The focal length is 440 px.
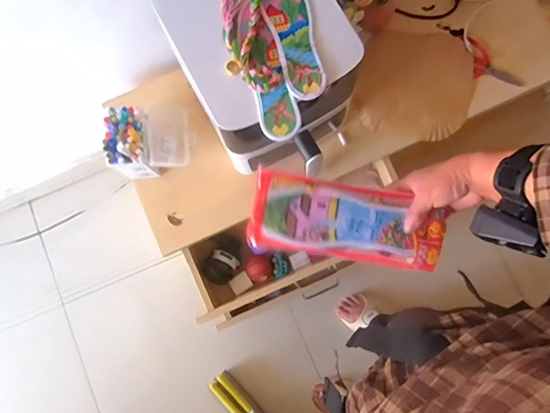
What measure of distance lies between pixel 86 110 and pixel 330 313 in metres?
0.877

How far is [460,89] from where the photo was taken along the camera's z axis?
2.895ft

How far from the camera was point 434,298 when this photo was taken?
3.820 feet

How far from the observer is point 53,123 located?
1226 mm

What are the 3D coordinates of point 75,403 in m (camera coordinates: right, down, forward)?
(-0.668, 0.660, 1.477)

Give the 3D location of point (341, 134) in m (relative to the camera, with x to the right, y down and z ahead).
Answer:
(0.133, -0.145, 0.889)

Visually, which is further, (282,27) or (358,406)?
(282,27)

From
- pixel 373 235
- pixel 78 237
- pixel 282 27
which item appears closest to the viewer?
pixel 373 235

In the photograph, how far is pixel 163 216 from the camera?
904 mm

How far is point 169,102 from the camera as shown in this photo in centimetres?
88.5

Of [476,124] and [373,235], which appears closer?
[373,235]

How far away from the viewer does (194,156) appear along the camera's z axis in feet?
2.924

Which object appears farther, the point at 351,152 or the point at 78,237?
the point at 78,237

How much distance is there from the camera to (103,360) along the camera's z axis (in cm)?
129.5

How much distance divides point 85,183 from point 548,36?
4.064 feet

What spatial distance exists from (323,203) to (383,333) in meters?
0.162

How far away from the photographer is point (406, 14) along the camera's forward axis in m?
0.926

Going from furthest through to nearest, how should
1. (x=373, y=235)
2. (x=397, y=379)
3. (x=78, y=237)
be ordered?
(x=78, y=237) → (x=373, y=235) → (x=397, y=379)

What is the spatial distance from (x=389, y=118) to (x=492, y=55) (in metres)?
0.249

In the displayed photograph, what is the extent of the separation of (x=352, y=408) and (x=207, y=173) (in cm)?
58.1

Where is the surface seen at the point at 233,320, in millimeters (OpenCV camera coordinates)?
(-101, 278, 1078)

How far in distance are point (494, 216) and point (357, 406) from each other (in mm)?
228

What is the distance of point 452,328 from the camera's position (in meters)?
0.402
